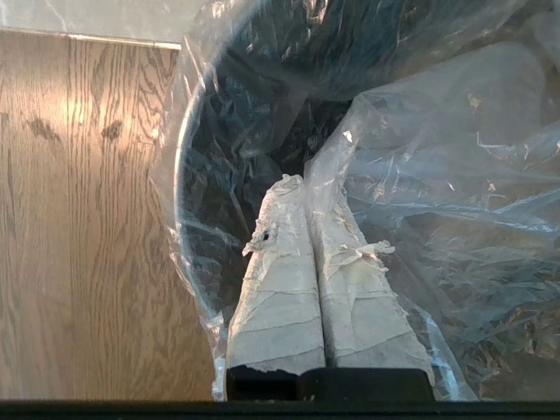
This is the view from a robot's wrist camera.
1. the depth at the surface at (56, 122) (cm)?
56.7 centimetres.
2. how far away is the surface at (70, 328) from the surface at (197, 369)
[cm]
25.6 centimetres.
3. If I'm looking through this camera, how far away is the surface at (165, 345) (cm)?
57.2 centimetres.
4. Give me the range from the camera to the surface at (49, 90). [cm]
56.0 centimetres.
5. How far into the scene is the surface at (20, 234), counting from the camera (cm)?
64.2 centimetres.
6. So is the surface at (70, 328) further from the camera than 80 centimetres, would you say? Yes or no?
No.
